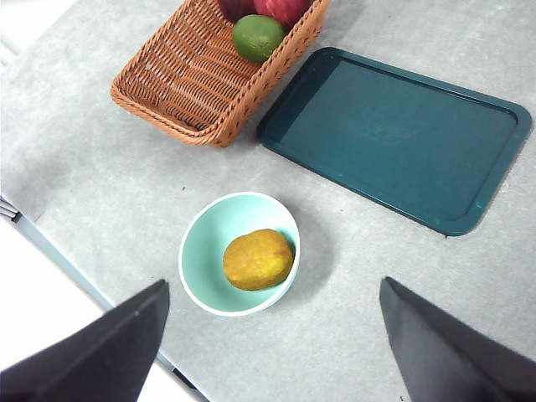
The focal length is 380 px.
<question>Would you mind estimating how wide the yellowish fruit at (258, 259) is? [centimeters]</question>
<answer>6.8 centimeters</answer>
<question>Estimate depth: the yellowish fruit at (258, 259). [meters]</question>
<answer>0.353 meters</answer>
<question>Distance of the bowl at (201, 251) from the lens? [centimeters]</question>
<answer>38.3 centimeters</answer>
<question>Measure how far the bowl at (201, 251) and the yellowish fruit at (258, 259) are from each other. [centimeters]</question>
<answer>6.6 centimeters</answer>
